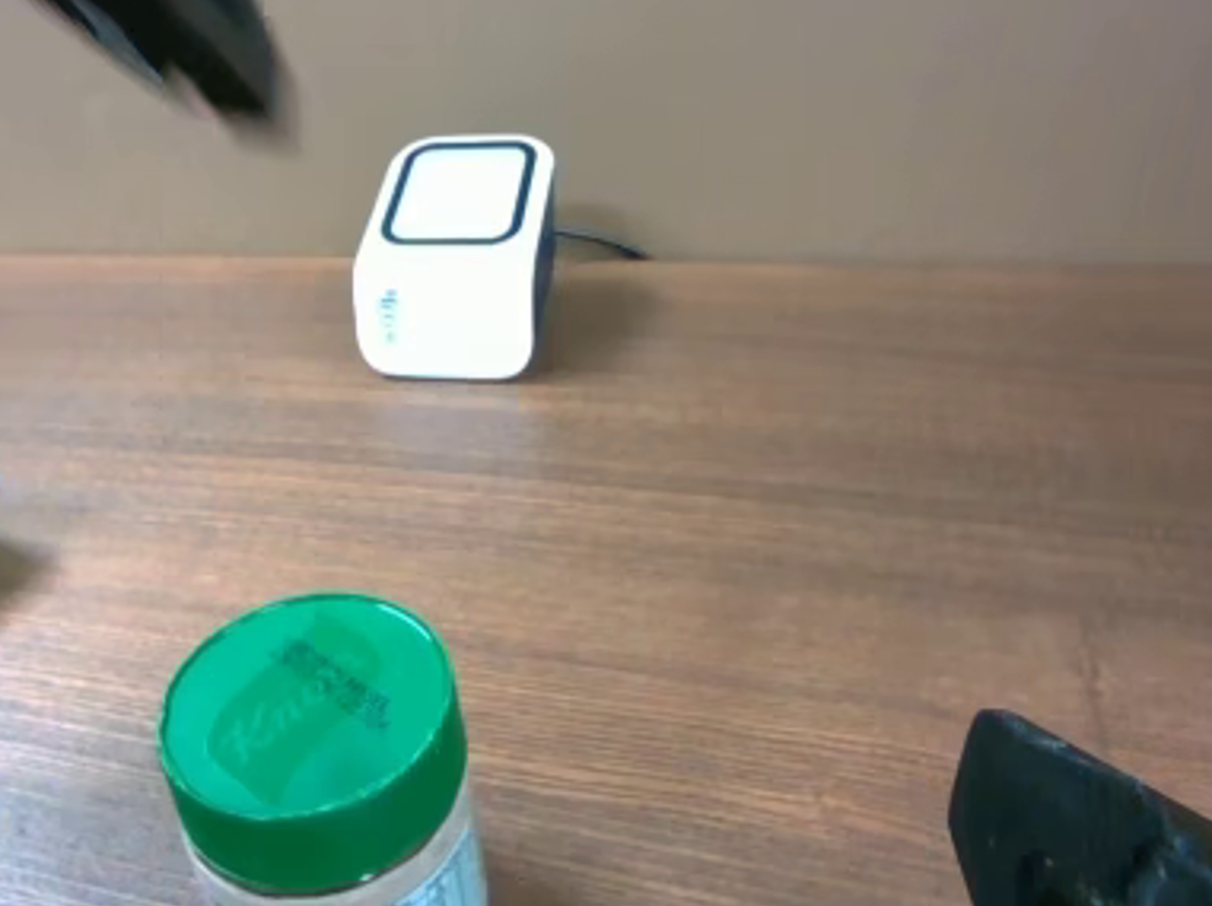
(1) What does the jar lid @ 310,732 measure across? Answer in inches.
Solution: approximately 2.4 in
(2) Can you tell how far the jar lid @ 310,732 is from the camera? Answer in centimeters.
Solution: approximately 21.5 cm
